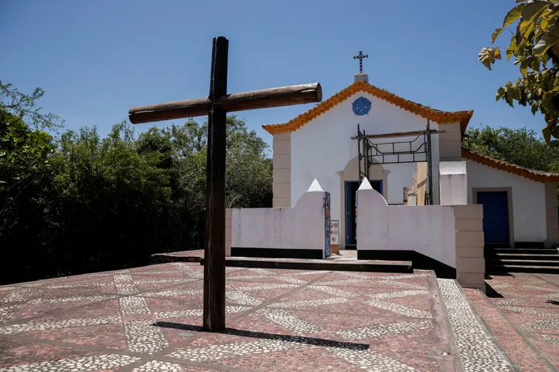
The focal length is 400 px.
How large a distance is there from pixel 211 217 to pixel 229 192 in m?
21.1

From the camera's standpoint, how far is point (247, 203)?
83.2 feet

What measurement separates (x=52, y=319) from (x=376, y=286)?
14.6ft

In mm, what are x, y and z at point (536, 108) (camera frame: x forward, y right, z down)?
(3418, 2220, -672)

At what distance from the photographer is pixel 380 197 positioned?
890 centimetres

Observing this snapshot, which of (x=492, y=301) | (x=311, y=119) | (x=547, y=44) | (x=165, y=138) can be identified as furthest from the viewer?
(x=165, y=138)

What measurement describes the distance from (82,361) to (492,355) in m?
3.02

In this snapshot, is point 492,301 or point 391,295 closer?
point 391,295

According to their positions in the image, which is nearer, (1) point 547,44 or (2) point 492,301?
(1) point 547,44

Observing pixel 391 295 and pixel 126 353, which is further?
pixel 391 295

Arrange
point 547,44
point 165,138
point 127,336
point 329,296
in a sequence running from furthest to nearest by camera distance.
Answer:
point 165,138 > point 329,296 > point 127,336 > point 547,44

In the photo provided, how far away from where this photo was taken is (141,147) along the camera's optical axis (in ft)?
65.3

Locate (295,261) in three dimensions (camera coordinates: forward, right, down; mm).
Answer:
(8805, 362, 1680)

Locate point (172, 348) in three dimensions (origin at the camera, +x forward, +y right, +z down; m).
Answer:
(3.10, -0.84, 1.28)

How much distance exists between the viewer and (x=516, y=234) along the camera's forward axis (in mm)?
13414

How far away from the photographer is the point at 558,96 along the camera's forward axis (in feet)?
8.82

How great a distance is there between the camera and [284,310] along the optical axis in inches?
177

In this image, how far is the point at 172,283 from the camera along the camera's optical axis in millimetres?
6535

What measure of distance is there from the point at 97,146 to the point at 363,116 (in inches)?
439

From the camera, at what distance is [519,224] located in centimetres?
1341

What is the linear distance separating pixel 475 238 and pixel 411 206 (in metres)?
1.40

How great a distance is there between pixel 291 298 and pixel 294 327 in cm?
152

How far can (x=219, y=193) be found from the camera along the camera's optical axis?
386 cm
